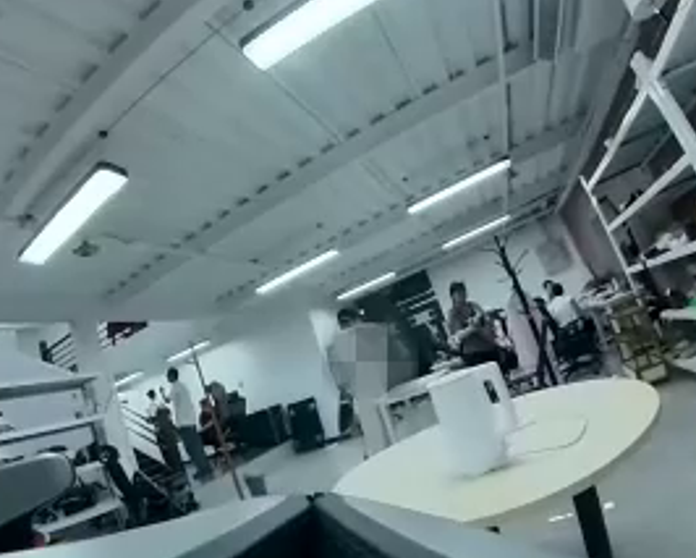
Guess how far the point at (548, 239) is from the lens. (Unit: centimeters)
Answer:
577.4
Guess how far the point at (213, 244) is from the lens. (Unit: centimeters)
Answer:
392.4
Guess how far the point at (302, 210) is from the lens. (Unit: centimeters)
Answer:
439.0
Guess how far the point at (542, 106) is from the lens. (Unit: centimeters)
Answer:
401.1
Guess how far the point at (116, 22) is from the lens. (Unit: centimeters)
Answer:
158.5
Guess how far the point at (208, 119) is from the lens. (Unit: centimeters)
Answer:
254.9
